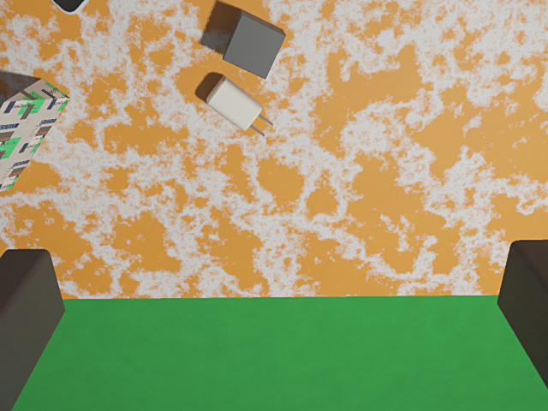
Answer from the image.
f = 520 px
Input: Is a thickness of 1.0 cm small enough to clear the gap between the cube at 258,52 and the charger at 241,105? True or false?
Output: True
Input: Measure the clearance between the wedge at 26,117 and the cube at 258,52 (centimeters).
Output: 14.5
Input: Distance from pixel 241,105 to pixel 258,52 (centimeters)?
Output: 5.2
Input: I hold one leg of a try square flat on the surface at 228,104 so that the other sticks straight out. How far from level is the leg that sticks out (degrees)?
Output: 90
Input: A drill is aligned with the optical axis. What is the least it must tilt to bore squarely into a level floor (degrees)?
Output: 26
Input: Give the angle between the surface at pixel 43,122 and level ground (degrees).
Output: 71
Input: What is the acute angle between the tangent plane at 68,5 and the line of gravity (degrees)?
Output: 90
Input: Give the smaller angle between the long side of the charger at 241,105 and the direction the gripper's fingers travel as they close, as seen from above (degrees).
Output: 40
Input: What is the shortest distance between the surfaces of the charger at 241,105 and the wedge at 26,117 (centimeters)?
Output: 12.3
